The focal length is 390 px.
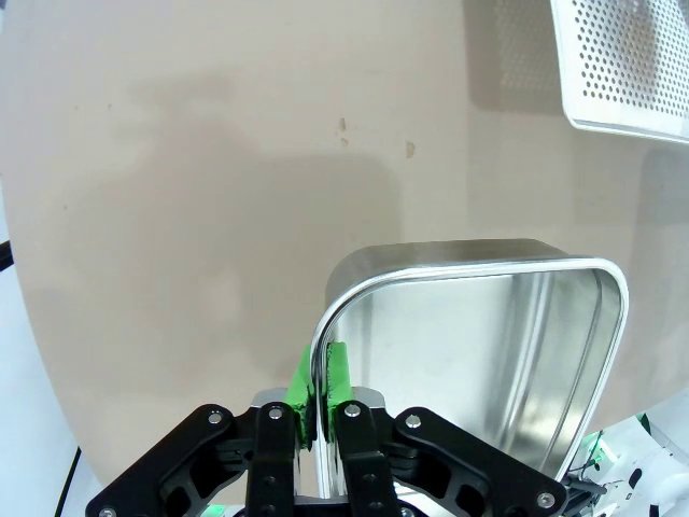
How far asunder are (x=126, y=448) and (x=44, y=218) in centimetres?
26.9

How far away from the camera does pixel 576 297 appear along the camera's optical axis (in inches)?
6.70

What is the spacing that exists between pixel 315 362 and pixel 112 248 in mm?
255

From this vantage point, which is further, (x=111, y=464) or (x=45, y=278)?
(x=111, y=464)

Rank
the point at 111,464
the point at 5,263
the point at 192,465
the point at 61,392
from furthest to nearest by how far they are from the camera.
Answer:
the point at 5,263 > the point at 111,464 > the point at 61,392 > the point at 192,465

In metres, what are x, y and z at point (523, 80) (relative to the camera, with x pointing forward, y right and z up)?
(0.301, 0.162, 0.166)

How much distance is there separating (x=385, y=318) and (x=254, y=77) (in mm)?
209

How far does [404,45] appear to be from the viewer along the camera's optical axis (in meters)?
0.280

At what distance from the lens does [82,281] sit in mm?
300

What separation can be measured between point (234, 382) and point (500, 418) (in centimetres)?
24.5

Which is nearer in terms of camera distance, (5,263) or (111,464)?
(111,464)

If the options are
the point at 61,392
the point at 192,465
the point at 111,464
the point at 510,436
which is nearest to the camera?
the point at 192,465

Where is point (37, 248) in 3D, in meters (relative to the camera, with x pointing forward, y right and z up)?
(0.282, -0.284, 0.015)

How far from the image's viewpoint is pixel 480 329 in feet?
0.660

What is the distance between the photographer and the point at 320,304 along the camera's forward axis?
342mm

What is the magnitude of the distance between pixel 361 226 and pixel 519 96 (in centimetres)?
18.8

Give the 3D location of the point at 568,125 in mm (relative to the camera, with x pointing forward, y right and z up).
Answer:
(321, 219, 135)

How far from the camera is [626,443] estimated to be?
0.640 m

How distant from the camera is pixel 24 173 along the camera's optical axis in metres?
0.259

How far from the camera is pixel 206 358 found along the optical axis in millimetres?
342

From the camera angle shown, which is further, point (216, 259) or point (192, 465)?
point (216, 259)

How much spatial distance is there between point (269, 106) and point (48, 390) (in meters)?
1.019

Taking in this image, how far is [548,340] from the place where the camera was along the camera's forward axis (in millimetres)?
191
